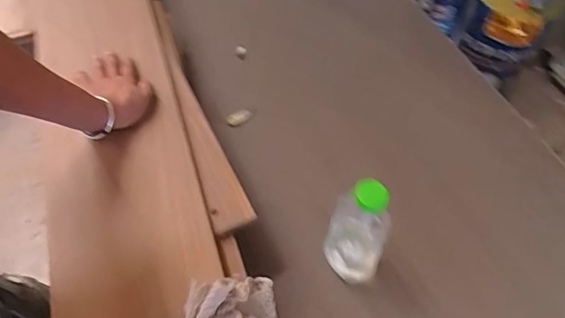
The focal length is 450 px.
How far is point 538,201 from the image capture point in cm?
74.1

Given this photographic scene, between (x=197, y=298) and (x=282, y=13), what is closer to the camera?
(x=197, y=298)

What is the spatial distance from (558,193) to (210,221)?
22.26 inches

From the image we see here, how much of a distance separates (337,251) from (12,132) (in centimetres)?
143.0

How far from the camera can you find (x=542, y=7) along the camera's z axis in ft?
4.378

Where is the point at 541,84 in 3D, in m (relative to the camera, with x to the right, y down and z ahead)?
(1.001, -0.289, 1.733)

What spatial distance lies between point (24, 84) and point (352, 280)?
51.6 centimetres

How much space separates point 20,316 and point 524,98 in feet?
5.928

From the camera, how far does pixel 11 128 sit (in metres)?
1.618

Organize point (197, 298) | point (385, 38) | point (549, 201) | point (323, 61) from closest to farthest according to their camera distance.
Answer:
point (197, 298)
point (549, 201)
point (385, 38)
point (323, 61)

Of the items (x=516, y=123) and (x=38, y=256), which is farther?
(x=38, y=256)

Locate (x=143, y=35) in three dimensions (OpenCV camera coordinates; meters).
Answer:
(-0.262, -0.233, 0.846)

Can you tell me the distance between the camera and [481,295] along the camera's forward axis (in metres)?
0.742

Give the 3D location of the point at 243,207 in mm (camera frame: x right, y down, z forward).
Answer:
(-55, 69, 637)

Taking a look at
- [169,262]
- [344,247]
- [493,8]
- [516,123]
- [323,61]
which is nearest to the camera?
[169,262]

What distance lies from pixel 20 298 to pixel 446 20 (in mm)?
1629

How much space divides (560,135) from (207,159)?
1.528 m

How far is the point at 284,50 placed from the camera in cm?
119.7

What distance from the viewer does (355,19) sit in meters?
1.078

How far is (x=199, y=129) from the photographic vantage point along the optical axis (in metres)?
0.699

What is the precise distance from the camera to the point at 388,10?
1028mm

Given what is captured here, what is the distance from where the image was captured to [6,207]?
1.465 metres
